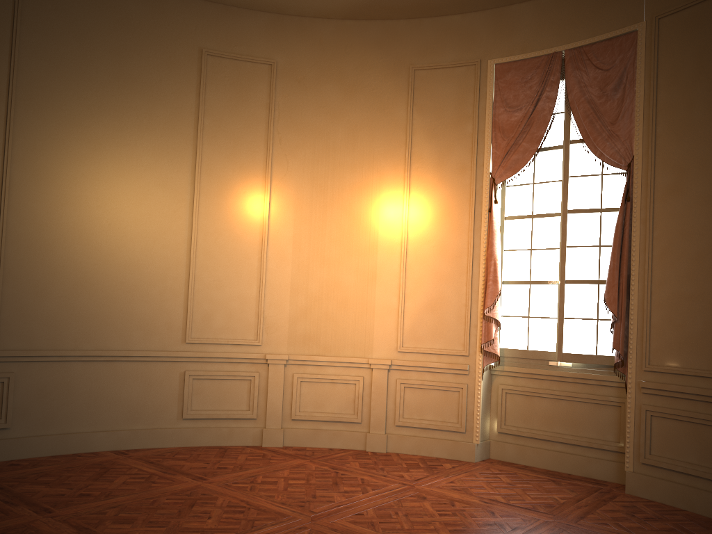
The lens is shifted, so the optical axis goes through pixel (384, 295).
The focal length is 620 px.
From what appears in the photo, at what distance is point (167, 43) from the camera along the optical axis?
19.0 feet

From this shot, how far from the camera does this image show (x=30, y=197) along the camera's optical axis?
5106mm

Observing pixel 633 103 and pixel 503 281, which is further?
pixel 503 281

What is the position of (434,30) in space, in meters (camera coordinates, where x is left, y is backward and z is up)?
(-0.49, -6.05, 2.60)

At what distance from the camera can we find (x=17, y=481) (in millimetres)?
4404

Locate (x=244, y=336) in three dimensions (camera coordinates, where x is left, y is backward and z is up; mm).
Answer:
(1358, -5980, -395)

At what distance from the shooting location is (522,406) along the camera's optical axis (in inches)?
225

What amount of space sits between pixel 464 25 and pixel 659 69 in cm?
196

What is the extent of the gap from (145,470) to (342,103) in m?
3.83

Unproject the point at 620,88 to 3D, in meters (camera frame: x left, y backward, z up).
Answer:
(-1.95, -5.10, 1.71)

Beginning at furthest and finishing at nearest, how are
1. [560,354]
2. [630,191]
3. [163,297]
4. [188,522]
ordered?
[163,297] → [560,354] → [630,191] → [188,522]

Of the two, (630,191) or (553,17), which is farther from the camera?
(553,17)

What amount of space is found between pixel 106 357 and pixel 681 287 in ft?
15.7

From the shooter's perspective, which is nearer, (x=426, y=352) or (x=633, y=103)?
(x=633, y=103)

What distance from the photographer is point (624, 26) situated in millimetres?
5097

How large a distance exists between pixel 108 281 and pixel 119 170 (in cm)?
101

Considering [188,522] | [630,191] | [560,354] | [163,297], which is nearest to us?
[188,522]

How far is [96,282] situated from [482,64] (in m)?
4.08

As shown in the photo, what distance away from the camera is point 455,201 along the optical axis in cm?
589

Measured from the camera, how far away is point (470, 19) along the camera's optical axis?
5.93 metres

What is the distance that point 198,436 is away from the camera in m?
5.80

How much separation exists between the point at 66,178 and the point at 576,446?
4983mm

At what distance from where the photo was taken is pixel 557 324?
218 inches
